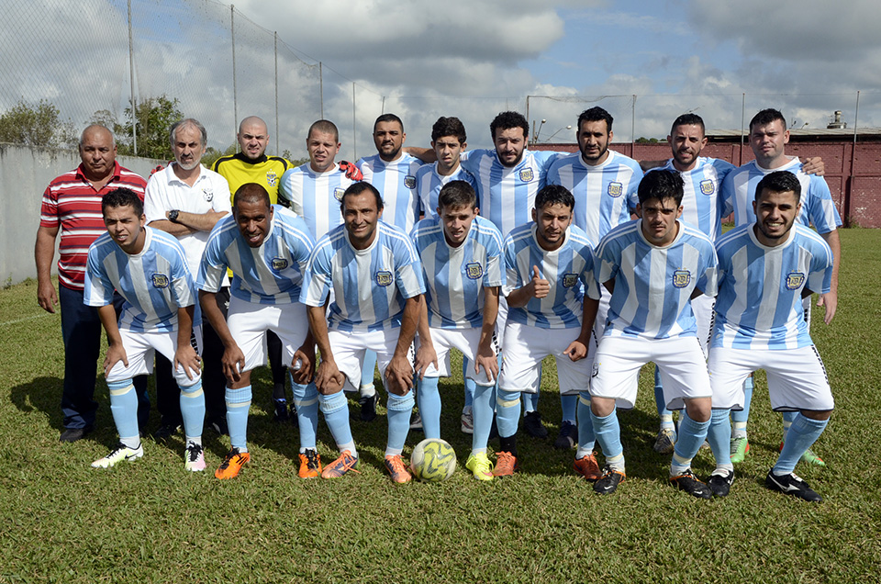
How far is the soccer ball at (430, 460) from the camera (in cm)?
373.4
